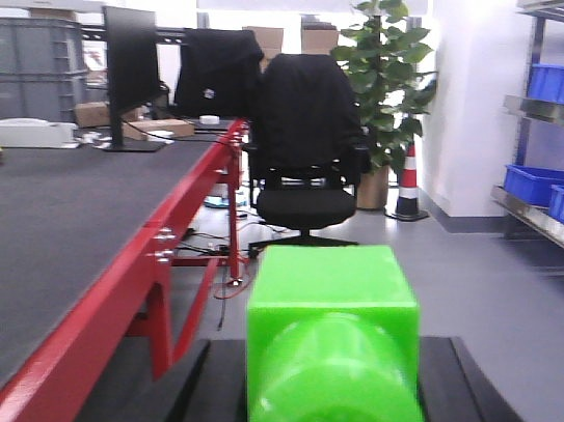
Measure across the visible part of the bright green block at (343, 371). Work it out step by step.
Physical span ≈ 3.1 cm
Opposite edges: (246, 371), (418, 371)
Span in pixels = 418 − 246 = 172 px
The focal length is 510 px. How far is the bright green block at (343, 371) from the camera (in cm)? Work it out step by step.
Distance = focal length × physical span ÷ span in pixels = 510 × 3.1 ÷ 172 = 9.2 cm
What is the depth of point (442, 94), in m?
3.199
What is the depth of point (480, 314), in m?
2.234
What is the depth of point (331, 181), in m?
2.716
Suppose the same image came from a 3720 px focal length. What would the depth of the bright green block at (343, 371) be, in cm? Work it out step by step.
Distance = focal length × physical span ÷ span in pixels = 3720 × 3.1 ÷ 172 = 67.0 cm
